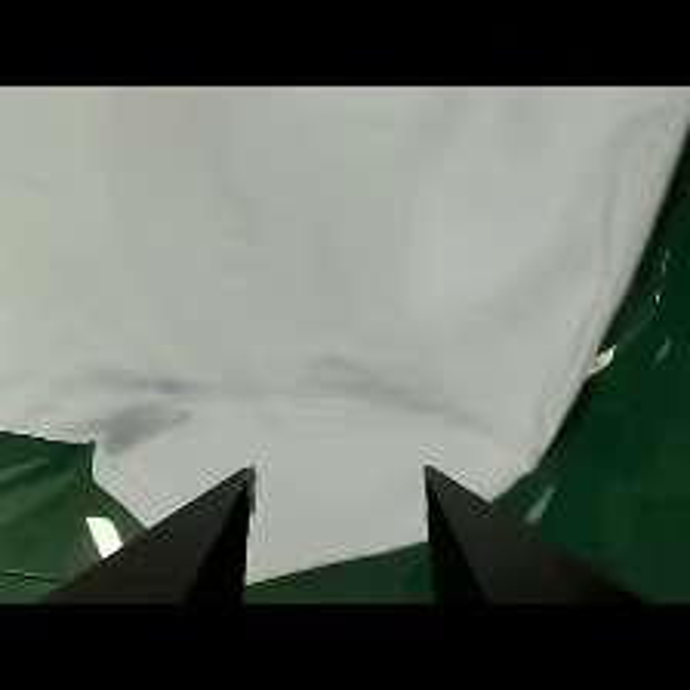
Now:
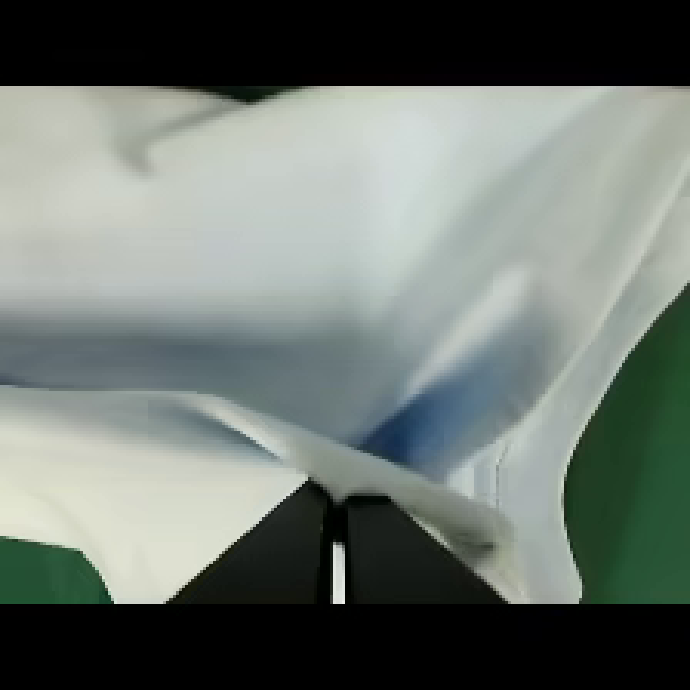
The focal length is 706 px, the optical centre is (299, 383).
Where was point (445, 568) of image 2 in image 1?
on the gripper
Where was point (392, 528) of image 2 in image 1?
on the gripper
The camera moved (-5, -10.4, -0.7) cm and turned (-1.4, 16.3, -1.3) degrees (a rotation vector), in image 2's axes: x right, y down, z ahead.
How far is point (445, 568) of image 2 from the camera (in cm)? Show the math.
Same point in image 1: it moves with the camera, so can't triangulate
Depth: about 11.5 cm
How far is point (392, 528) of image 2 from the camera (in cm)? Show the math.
Same point in image 1: it moves with the camera, so can't triangulate
Depth: about 13.5 cm
